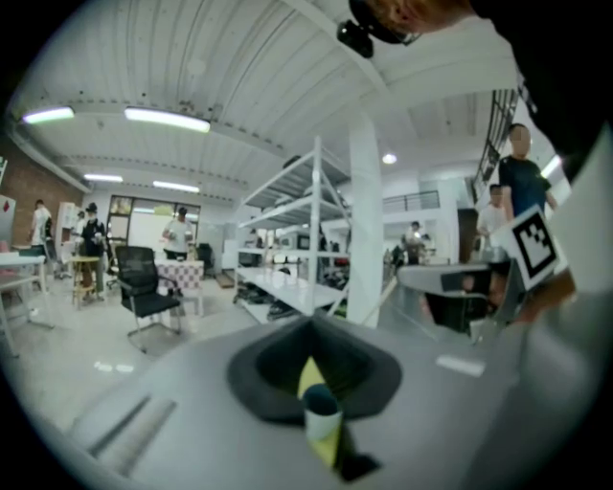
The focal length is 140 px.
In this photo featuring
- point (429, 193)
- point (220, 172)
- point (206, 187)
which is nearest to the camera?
point (220, 172)

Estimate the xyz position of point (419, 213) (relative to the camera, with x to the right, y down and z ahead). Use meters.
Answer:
(5.111, -1.465, 5.589)

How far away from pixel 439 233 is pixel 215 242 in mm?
8904

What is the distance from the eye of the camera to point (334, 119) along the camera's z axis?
163.3cm

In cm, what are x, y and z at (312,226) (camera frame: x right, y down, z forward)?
(3.8, -13.9, 102.1)

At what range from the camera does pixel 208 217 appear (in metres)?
4.47

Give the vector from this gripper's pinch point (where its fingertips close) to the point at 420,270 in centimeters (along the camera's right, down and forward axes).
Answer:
(11.4, -2.7, 2.1)

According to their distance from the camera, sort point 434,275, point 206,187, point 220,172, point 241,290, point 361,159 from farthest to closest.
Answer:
point 206,187 → point 220,172 → point 241,290 → point 361,159 → point 434,275

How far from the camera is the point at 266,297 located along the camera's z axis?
2083 mm

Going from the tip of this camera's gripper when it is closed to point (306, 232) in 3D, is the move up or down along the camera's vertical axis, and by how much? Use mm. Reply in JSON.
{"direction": "up", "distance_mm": 189}

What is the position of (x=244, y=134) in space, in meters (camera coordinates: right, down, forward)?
(-1.010, -1.801, 1.886)

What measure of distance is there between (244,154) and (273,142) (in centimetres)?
75.4

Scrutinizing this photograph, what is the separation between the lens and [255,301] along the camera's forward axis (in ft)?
6.54

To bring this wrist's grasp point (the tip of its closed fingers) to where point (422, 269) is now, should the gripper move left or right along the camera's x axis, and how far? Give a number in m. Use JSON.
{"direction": "right", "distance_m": 0.116}

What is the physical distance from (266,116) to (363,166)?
5.266ft

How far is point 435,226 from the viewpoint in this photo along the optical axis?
5.10m

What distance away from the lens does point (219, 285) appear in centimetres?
339.6

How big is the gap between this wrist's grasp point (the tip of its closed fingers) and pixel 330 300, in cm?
120.1

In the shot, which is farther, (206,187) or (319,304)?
(206,187)

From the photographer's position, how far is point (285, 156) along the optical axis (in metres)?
2.42

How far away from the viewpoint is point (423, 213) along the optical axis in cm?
543.9

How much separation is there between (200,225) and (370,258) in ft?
17.35

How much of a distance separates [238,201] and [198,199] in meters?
1.46

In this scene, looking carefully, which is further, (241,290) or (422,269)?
(241,290)

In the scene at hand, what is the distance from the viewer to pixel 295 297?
1.28m

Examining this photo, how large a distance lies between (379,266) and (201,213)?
5489mm

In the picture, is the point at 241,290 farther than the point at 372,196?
Yes
